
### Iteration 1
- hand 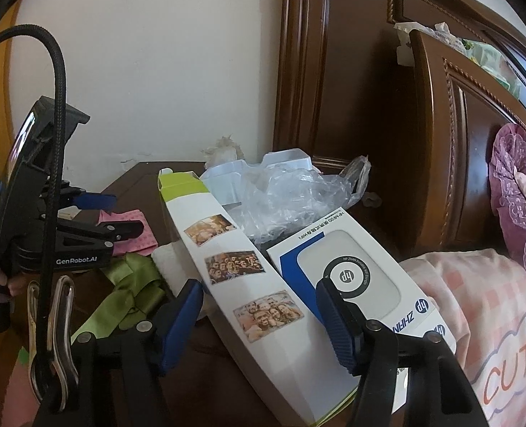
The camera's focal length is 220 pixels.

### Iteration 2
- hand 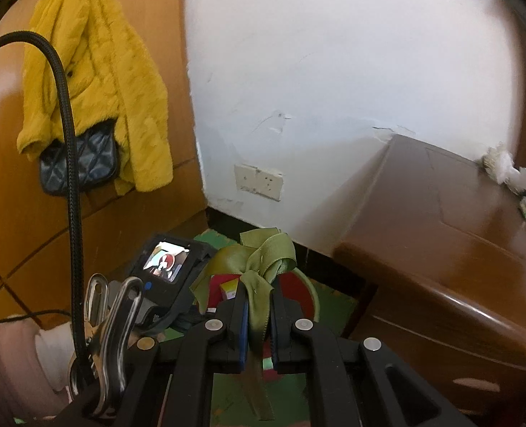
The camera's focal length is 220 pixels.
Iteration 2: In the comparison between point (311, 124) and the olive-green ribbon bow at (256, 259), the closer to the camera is the olive-green ribbon bow at (256, 259).
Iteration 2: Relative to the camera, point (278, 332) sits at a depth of 7.5 centimeters.
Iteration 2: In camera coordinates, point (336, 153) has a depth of 48.8 centimeters.
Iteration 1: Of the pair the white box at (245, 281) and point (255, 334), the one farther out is the white box at (245, 281).
